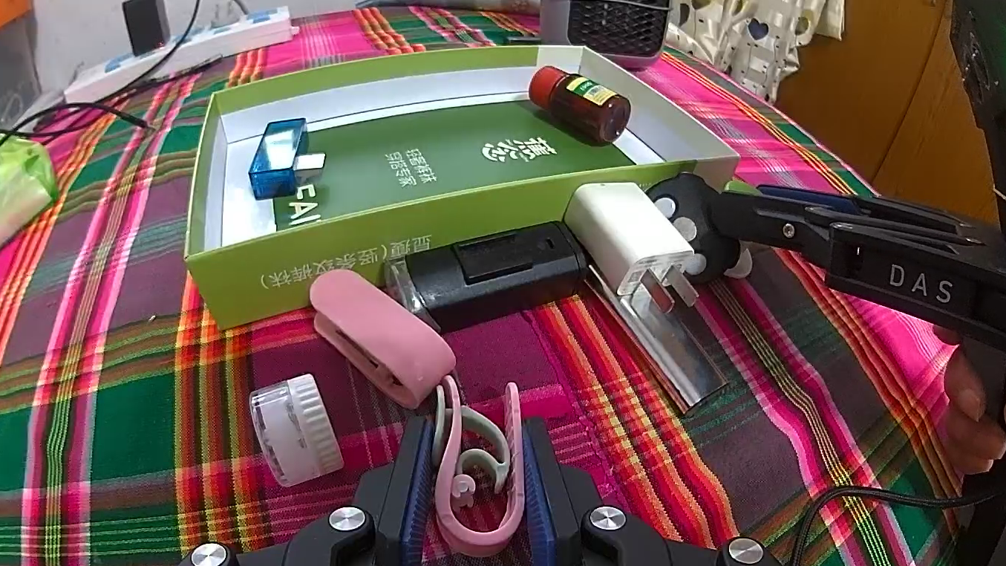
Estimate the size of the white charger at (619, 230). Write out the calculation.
Physical size ≈ 4.6 cm
Opposite edges: (581, 186), (664, 282)
Size in pixels = sqrt((664 - 581)^2 + (282 - 186)^2) = 127 px
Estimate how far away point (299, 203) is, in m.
0.191
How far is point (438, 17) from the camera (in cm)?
42.9
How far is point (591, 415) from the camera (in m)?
0.136
